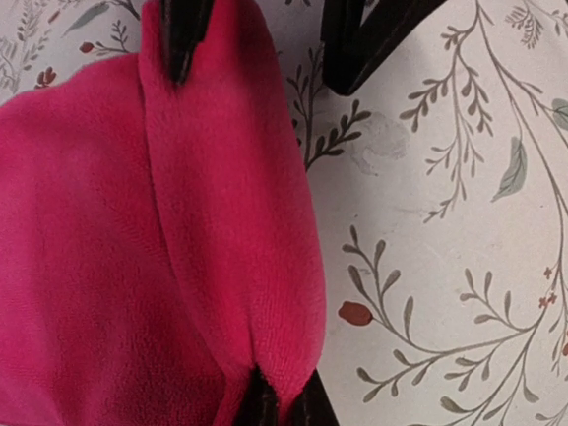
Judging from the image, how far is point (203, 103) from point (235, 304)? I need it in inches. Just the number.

2.1

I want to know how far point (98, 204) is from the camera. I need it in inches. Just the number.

4.0

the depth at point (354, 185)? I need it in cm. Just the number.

11.0

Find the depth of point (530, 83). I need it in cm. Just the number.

10.7

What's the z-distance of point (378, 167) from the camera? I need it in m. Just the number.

0.110

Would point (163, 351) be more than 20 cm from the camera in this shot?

nope

